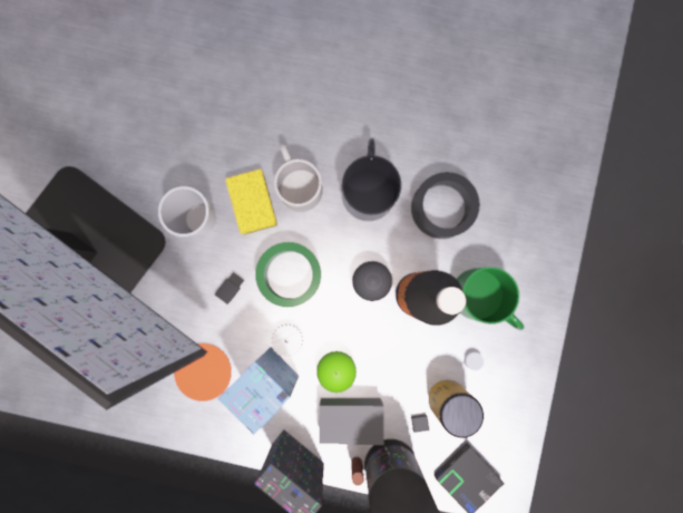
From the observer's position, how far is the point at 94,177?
0.985 meters

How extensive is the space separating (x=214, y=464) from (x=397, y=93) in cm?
114.8

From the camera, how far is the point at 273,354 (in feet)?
3.076

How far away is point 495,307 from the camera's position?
974 millimetres

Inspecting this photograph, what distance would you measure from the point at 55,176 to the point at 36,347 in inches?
22.77

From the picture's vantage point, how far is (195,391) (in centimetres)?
96.7

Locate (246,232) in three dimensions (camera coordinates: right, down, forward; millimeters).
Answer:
(-155, -39, 958)

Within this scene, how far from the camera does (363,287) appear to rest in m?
0.917

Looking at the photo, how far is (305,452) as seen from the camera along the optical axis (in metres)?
0.943

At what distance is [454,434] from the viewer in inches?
33.41

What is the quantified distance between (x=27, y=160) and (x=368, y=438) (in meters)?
0.726

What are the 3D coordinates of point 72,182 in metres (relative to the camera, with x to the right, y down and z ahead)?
(-0.446, -0.123, 0.975)

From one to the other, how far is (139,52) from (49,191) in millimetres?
277

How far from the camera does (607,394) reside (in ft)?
5.361

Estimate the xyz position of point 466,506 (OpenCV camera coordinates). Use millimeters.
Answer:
(199, 399, 937)

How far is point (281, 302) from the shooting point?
36.60 inches
